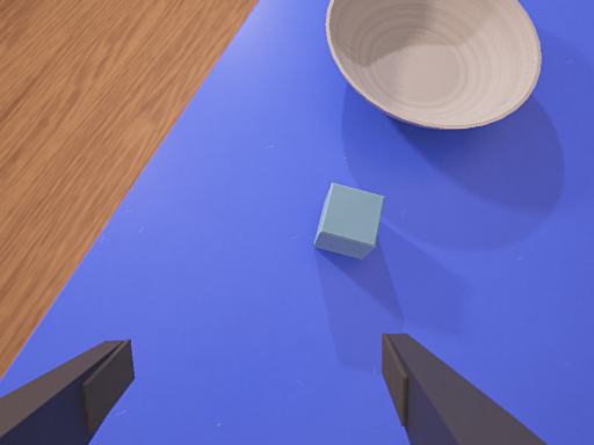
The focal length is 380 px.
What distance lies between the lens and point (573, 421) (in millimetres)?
270

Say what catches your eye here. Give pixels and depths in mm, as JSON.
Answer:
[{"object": "cube", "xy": [349, 221], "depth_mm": 264}, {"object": "bowl", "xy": [436, 58], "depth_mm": 363}]

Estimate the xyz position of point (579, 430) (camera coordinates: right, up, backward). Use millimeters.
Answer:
(202, -149, -269)

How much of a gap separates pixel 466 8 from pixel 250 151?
0.841 feet

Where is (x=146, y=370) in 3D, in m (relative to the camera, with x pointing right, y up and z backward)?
(-0.104, -0.102, -0.260)

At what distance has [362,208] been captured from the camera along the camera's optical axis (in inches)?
10.56

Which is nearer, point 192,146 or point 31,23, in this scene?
point 192,146

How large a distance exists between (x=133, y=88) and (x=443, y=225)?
3.764ft

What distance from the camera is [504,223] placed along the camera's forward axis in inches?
12.47

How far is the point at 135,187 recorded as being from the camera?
0.992ft

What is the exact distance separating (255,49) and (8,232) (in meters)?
0.994

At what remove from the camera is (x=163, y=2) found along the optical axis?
4.234 feet

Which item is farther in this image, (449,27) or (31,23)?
(31,23)

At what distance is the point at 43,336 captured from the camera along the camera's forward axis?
26.2 cm

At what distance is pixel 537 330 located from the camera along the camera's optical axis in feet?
0.950

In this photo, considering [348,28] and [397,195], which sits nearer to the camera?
[397,195]

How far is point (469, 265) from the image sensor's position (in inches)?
11.90

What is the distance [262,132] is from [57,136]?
1041 mm
